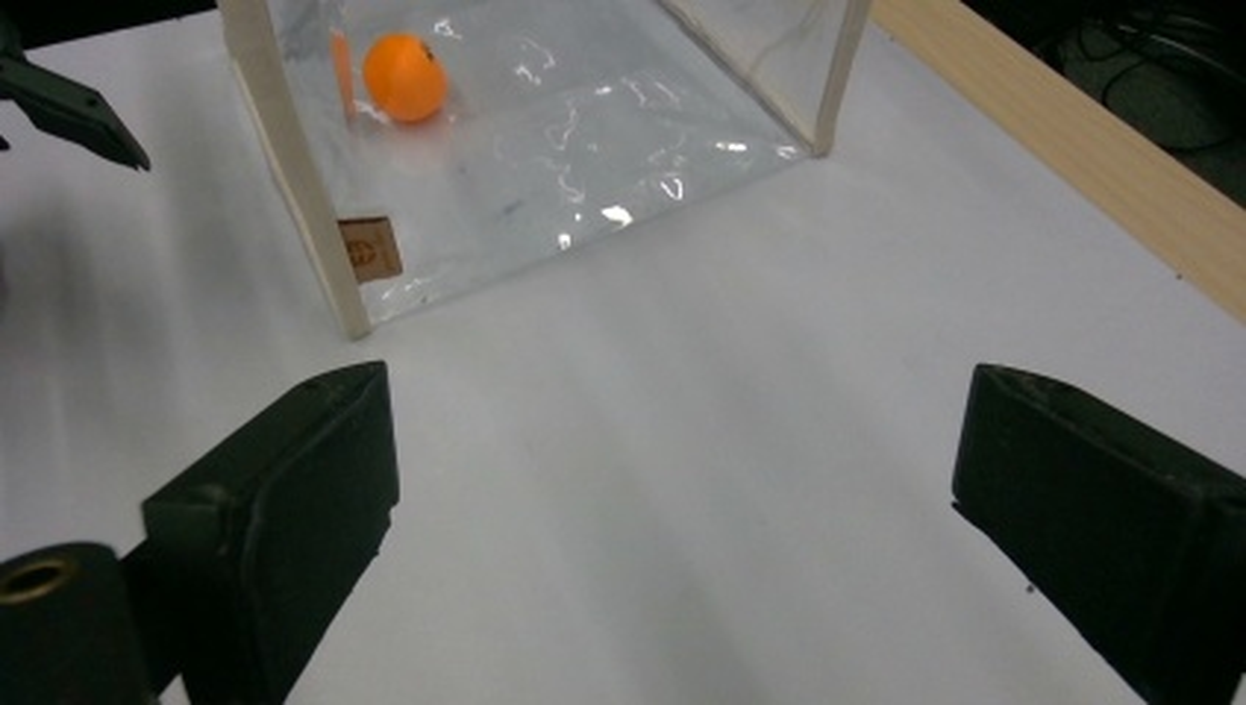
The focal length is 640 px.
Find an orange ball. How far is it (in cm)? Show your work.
Position in the image: (404, 77)
Edges: (373, 47), (437, 111)
Span in the image = sqrt((437 - 373)^2 + (111 - 47)^2) = 91 px
Physical span ≈ 4.4 cm
Distance = focal length * physical span / span in the image = 640 * 4.4 / 91 = 30.9 cm
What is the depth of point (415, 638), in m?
0.210
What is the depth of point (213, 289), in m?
0.278
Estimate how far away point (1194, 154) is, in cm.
124.9
